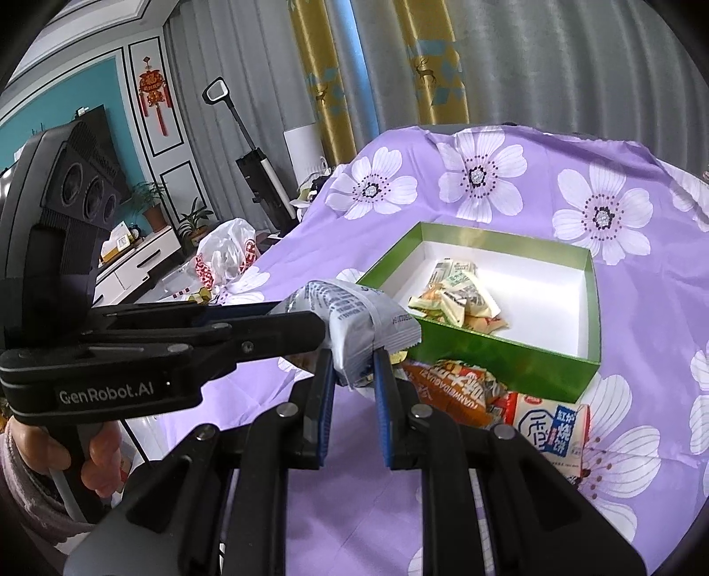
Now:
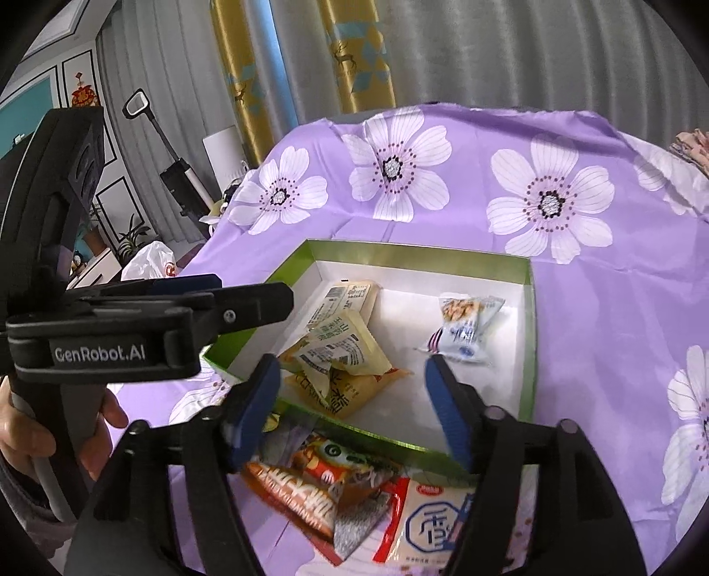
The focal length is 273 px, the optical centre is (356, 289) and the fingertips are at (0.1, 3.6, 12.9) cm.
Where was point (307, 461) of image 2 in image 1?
[451, 369]
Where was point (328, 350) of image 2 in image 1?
[463, 292]
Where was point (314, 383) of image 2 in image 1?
[452, 314]
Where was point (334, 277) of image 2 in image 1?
[437, 256]
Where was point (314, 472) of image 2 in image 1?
[460, 374]
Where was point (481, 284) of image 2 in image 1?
[554, 268]
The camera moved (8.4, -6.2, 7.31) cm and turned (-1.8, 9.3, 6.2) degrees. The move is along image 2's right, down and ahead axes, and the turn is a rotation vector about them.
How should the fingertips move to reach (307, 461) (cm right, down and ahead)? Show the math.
Same point in image 1: (451, 369)
Lens distortion: too large to triangulate
Depth by eye ≈ 15.8 cm
Right of the camera ≈ -3.4 cm
Down from the camera ≈ 11.8 cm
Offset = (right, down, depth) - fingertips = (-3.4, 11.8, 15.8) - (0.1, 3.6, 12.9) = (-3.5, 8.2, 2.9) cm
If I closed now, would that point be between the fingertips? no
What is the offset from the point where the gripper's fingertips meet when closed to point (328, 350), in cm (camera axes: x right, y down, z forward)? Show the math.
Same point in image 1: (463, 292)
Lens distortion: too large to triangulate
Depth by eye ≈ 20.7 cm
Right of the camera ≈ -2.1 cm
Down from the camera ≈ 4.8 cm
Offset = (right, down, depth) - fingertips = (-2.1, 4.8, 20.7) - (0.1, 3.6, 12.9) = (-2.2, 1.2, 7.8) cm
If I closed now, would that point be between the fingertips? no
